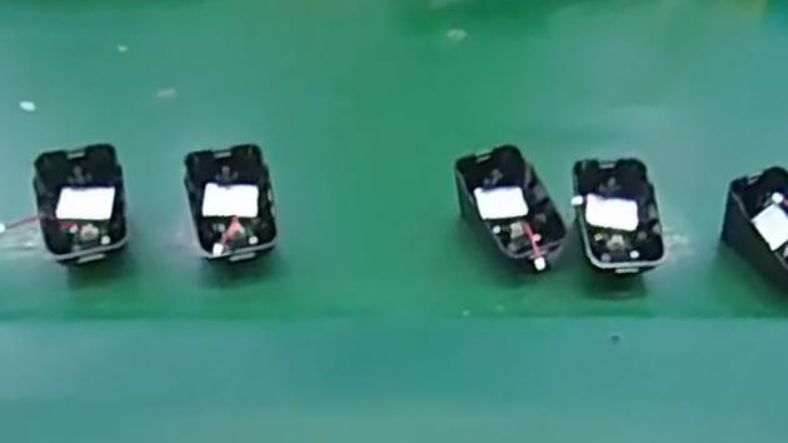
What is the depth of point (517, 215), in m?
0.498
